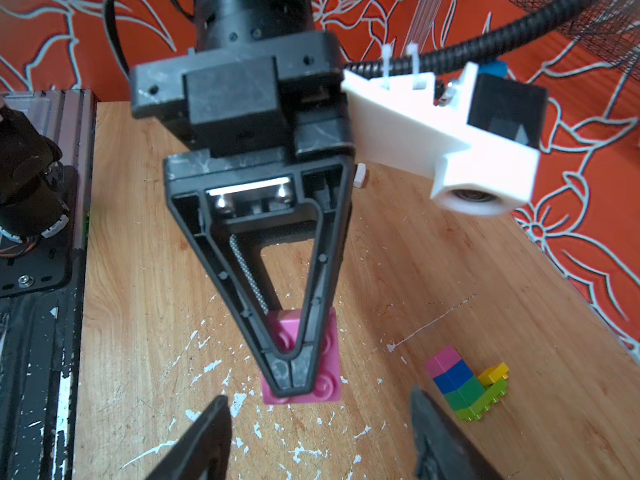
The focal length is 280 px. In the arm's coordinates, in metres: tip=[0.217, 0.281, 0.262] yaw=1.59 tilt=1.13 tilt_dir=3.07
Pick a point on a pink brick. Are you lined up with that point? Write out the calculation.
Pink brick: at (283, 320)
Where the gripper would land, going straight down: (277, 456)
Offset right in the image ~ -0.015 m, ignoring height (the point only appears right of the landing spot because of the viewpoint)
Offset up in the image ~ 0.035 m
Image right, in the arm's axes = (cos(yaw), sin(yaw)) = (cos(1.59), sin(1.59)) = (-0.019, 1.000)
Image up, in the arm's axes = (-sin(yaw), cos(yaw)) = (-1.000, -0.019)
Move = offset right * image right + offset up * image up = -0.015 * (-0.019, 1.000) + 0.035 * (-1.000, -0.019) = (-0.035, -0.016) m
Goal = tip + move = (0.217, 0.281) + (-0.035, -0.016) = (0.182, 0.265) m
Distance to move = sqrt((-0.035)**2 + (-0.016)**2) = 0.038 m
Lined up (within 0.02 m)? 0.038 >= 0.02, so no
